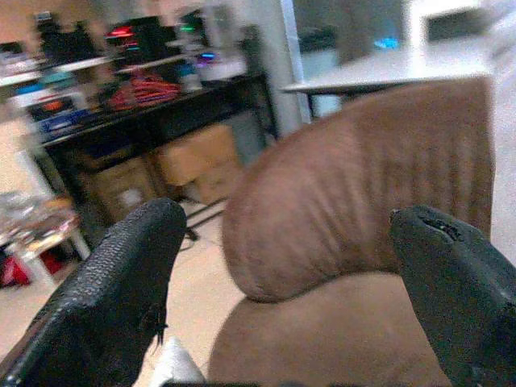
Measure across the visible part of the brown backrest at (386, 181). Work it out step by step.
Physical size ≈ 50.1 cm
Edges: (223, 222), (490, 155)
Size in the image = sqrt((490 - 223)^2 + (222 - 155)^2) = 275 px
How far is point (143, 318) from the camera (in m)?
0.07
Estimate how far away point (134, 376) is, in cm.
7.3
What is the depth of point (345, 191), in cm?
67.7
